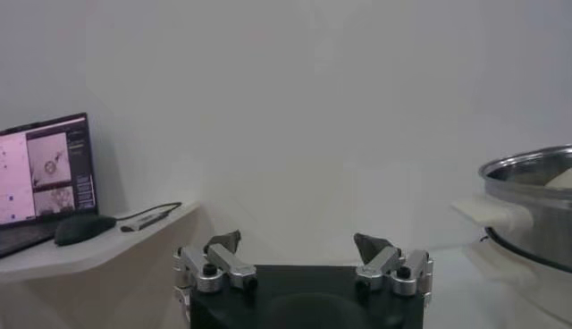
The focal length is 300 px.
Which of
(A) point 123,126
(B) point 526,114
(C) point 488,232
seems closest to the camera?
(C) point 488,232

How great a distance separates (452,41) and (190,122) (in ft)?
1.99

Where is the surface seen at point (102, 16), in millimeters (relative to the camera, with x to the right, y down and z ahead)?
(-454, -365, 713)

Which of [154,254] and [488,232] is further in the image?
[154,254]

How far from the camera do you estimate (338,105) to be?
0.66 m

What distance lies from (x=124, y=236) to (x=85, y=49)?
538mm

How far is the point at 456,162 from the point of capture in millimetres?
633

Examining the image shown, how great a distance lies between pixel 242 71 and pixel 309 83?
0.16m

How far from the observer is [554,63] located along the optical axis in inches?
23.27

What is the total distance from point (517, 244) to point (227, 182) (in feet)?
1.83

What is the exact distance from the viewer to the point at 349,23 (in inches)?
25.14

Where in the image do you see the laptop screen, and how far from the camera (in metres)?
(45, 164), 0.688 metres

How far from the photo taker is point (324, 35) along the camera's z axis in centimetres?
64.7

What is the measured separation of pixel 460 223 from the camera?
25.34 inches

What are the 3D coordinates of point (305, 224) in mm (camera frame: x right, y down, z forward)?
(42, 138, 690)

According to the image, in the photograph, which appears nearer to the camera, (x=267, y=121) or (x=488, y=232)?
(x=488, y=232)

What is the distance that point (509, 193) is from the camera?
0.30 meters

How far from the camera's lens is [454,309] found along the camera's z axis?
46.2 cm
